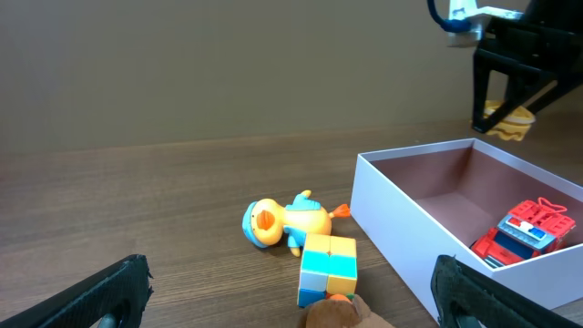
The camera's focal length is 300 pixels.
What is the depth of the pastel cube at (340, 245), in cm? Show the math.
True span ~ 2.4 cm
Edges: (330, 244), (355, 247)
Span in pixels = sqrt((355 - 330)**2 + (247 - 244)**2) = 25 px
Distance from the camera = focal length * true span / span in pixels = 300 * 2.4 / 25 = 28.8 cm
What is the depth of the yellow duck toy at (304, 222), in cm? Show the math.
True span ~ 12.2 cm
Edges: (245, 234), (349, 214)
Span in pixels = sqrt((349 - 245)**2 + (234 - 214)**2) = 106 px
Distance from the camera = focal length * true span / span in pixels = 300 * 12.2 / 106 = 34.5 cm
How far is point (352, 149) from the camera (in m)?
0.585
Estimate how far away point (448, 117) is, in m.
0.744
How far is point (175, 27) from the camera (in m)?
0.503
